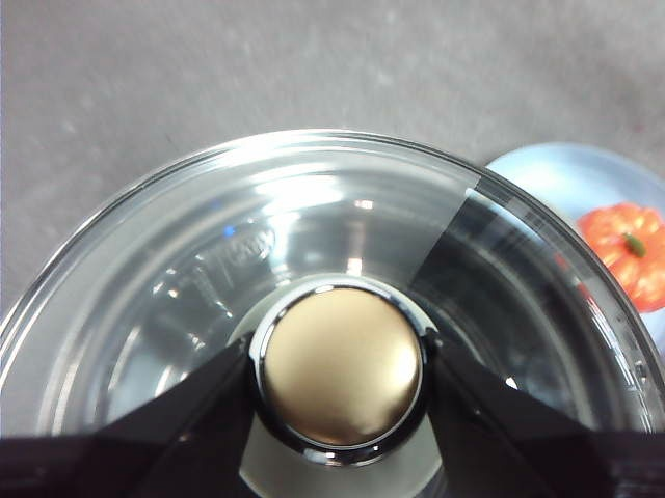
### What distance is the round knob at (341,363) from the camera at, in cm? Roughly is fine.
Estimated at 11 centimeters.

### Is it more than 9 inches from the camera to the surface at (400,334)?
no

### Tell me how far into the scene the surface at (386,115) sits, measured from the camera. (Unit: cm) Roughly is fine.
That's 44 centimeters.

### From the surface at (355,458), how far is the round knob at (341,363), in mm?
20 millimeters or so.

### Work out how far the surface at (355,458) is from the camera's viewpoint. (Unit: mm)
I'd estimate 104 millimeters.

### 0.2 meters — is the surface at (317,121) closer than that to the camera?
no

